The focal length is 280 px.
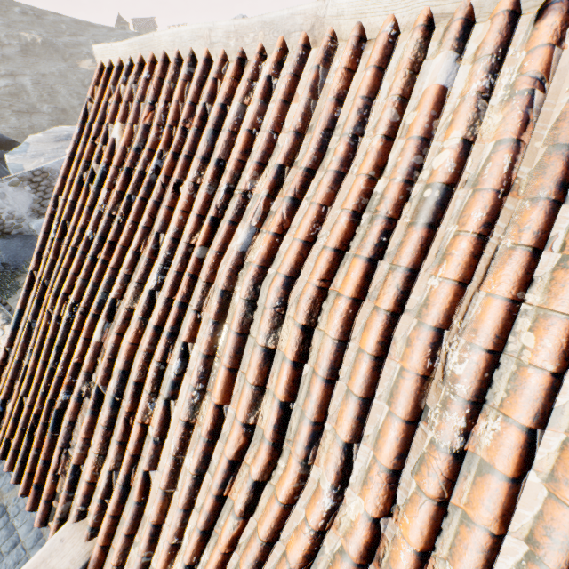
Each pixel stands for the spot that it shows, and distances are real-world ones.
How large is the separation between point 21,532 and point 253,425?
628cm

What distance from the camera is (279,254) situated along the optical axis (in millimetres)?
1730

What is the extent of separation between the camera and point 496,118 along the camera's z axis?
130cm

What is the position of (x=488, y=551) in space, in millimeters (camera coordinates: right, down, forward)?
(768, 1006, 1071)

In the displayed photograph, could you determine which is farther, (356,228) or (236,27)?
(236,27)

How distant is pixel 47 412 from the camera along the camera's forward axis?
256 centimetres

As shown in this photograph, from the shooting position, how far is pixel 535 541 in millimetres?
1017

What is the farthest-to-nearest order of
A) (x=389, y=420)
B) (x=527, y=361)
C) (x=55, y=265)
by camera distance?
(x=55, y=265) > (x=389, y=420) > (x=527, y=361)

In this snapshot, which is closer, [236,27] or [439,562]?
[439,562]

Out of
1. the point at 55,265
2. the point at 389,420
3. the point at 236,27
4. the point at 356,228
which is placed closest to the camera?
the point at 389,420

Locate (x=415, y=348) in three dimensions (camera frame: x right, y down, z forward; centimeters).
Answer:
(58, 29, 126)

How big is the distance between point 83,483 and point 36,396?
1.06 m

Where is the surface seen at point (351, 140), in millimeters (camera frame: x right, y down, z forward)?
(373, -802, 1579)

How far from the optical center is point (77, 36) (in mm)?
58969

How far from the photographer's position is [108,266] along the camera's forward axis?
2.54m

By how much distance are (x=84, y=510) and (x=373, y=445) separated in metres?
2.38

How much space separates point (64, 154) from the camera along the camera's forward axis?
1611 centimetres

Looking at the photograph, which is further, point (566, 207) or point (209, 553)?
point (209, 553)

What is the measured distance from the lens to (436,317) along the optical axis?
1.24 meters

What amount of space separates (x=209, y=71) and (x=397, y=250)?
7.11 ft

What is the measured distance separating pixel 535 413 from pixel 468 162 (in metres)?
1.09

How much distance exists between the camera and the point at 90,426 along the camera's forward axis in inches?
91.0

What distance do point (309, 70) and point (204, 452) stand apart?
249cm
